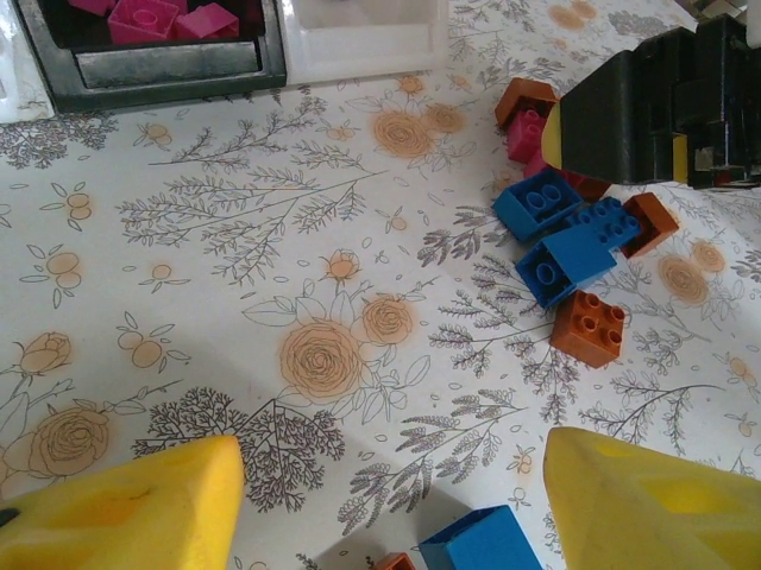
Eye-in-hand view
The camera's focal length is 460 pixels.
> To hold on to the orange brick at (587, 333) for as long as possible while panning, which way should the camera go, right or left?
right
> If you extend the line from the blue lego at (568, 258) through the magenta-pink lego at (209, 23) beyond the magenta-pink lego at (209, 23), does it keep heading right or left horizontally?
left
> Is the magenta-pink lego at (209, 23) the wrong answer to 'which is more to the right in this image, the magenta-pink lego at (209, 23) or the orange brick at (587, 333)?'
yes
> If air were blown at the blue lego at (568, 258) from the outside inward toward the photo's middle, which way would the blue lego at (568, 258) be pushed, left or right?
left
